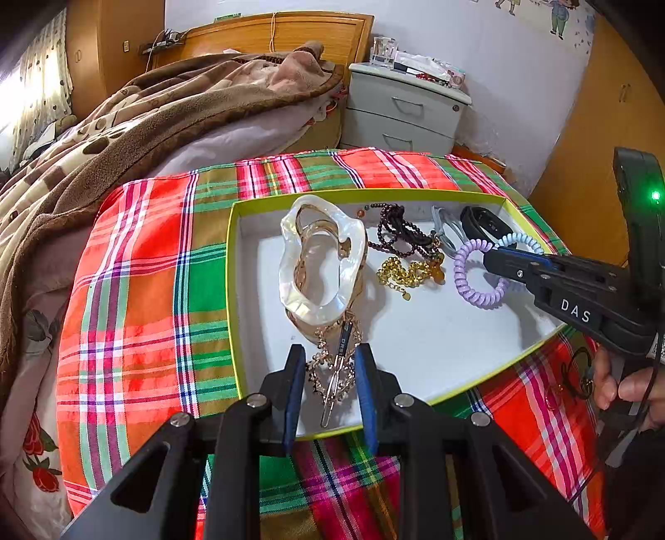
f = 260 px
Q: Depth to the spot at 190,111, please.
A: 344 millimetres
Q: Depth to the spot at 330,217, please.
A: 160 millimetres
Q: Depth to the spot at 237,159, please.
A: 426 millimetres
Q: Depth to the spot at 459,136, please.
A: 866 millimetres
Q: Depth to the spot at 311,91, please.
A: 498 millimetres
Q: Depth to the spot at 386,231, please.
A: 205 millimetres
